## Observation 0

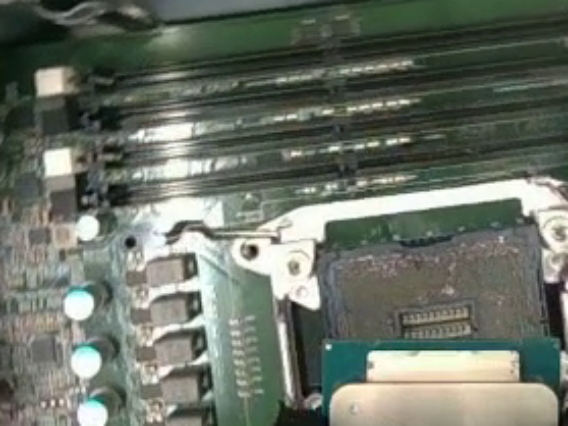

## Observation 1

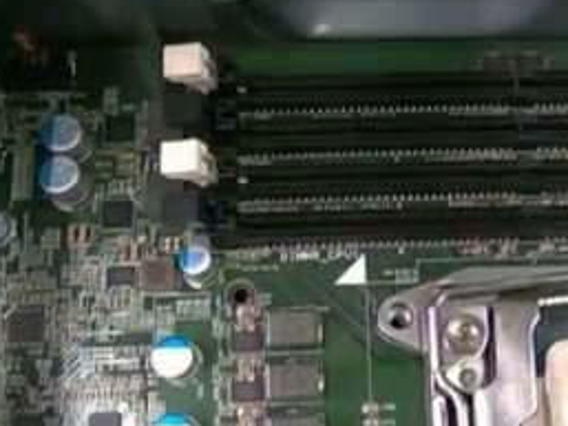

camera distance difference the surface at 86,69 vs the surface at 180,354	30 millimeters
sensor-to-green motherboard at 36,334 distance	184 millimeters
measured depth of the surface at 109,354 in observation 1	182 millimeters
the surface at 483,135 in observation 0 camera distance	211 millimeters
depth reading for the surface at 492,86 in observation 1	190 millimeters
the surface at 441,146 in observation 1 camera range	188 millimeters
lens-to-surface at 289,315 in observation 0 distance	221 millimeters
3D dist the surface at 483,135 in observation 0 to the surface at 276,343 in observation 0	79 millimeters
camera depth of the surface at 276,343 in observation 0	224 millimeters
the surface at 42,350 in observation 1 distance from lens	183 millimeters
